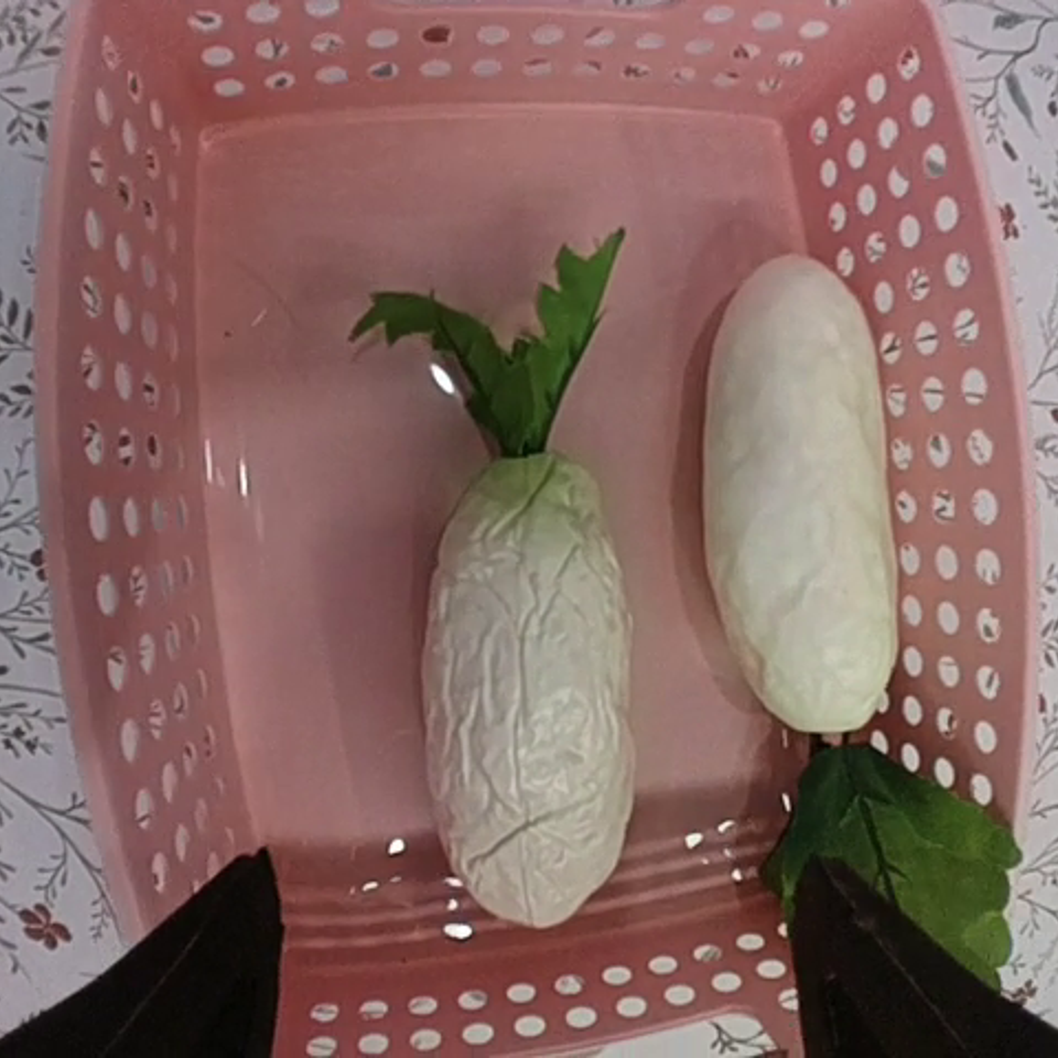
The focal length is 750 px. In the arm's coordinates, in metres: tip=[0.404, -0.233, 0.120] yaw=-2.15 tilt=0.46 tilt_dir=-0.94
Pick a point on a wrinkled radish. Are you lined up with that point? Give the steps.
Wrinkled radish: pixel (523, 682)
Where the gripper would land: (482, 742)
Error right in the picture ~ 0.010 m
Error up in the picture ~ 0.015 m
Picture right, in the arm's axes = (cos(yaw), sin(yaw)) = (cos(-2.15), sin(-2.15)) = (-0.547, -0.837)
Picture up, in the arm's axes = (-sin(yaw), cos(yaw)) = (0.837, -0.547)
Move = error right * picture right + error up * picture up = 0.010 * (-0.547, -0.837) + 0.015 * (0.837, -0.547) = (0.007, -0.017) m
Goal = tip + move = (0.404, -0.233) + (0.007, -0.017) = (0.411, -0.250) m
Distance to move = sqrt(0.007**2 + (-0.017)**2) = 0.018 m
Lined up (within 0.02 m)? 0.018 < 0.02, so yes
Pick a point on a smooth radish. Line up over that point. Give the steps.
Smooth radish: pixel (799, 492)
Where the gripper would land: (482, 742)
Error right in the picture ~ 0.075 m
Error up in the picture ~ 0.056 m
Picture right, in the arm's axes = (cos(yaw), sin(yaw)) = (cos(-2.15), sin(-2.15)) = (-0.547, -0.837)
Picture up, in the arm's axes = (-sin(yaw), cos(yaw)) = (0.837, -0.547)
Move = error right * picture right + error up * picture up = 0.075 * (-0.547, -0.837) + 0.056 * (0.837, -0.547) = (0.006, -0.093) m
Goal = tip + move = (0.404, -0.233) + (0.006, -0.093) = (0.410, -0.326) m
Distance to move = sqrt(0.006**2 + (-0.093)**2) = 0.093 m
Lined up before moving (within 0.02 m)? 0.093 >= 0.02, so no
